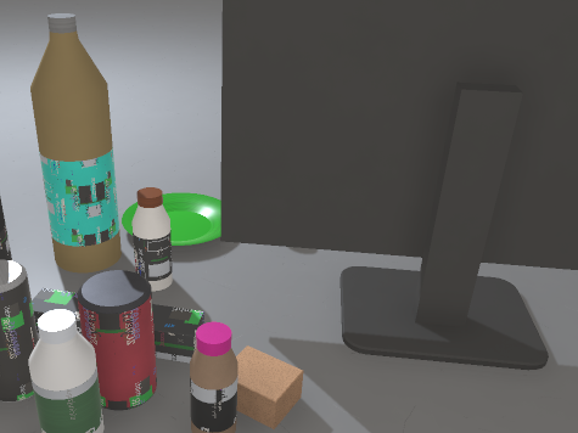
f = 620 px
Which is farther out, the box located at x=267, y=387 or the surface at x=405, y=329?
the surface at x=405, y=329
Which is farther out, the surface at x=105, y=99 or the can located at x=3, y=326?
the surface at x=105, y=99
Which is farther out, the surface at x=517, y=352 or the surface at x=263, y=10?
the surface at x=517, y=352
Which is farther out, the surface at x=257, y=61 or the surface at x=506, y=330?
the surface at x=506, y=330
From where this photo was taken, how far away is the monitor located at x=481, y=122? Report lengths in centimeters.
approximately 60.5 cm
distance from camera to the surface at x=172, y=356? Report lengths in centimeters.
approximately 63.9 cm
